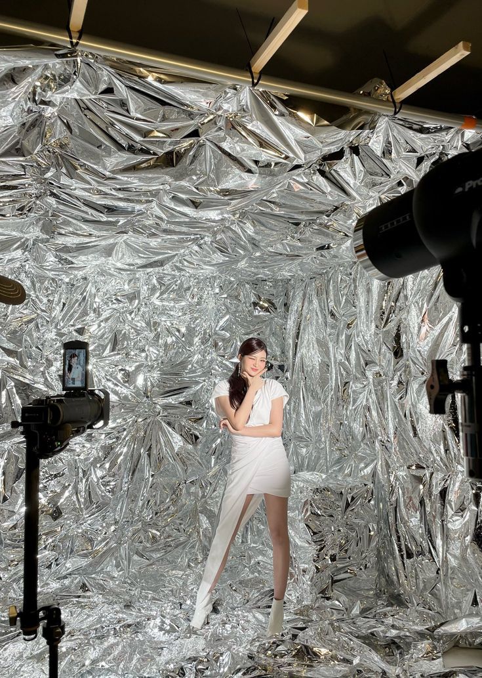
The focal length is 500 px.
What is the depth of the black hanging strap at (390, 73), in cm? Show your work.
Edge pixels: (383, 49), (397, 113)
True size: about 19.4 cm
Size in pixels = sqrt((397 - 383)^2 + (113 - 49)^2) = 66 px
Depth = focal length * true size / size in pixels = 500 * 19.4 / 66 = 147.0 cm
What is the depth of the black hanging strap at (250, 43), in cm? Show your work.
Edge pixels: (271, 19), (256, 86)
True size: about 17.9 cm
Size in pixels = sqrt((271 - 256)^2 + (86 - 19)^2) = 69 px
Depth = focal length * true size / size in pixels = 500 * 17.9 / 69 = 129.7 cm
